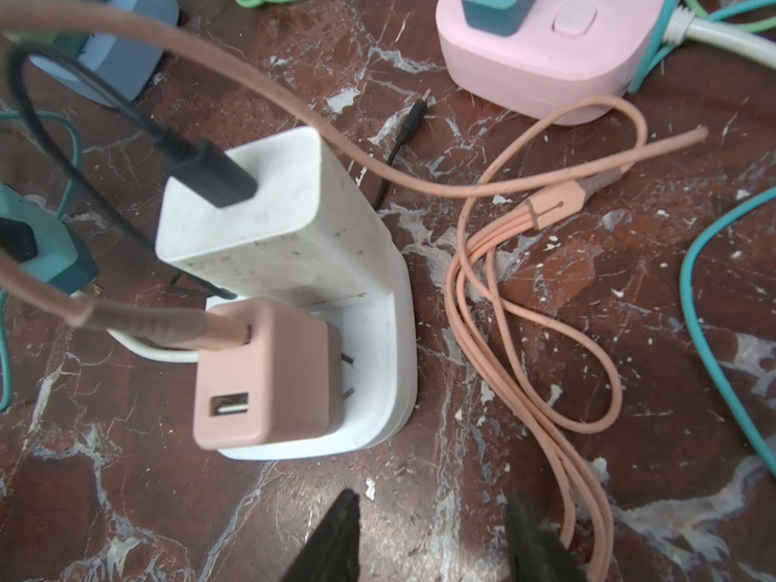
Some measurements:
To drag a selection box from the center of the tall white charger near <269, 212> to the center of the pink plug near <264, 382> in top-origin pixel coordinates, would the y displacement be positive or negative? positive
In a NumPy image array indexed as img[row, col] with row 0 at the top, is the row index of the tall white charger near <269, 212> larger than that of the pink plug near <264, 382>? no
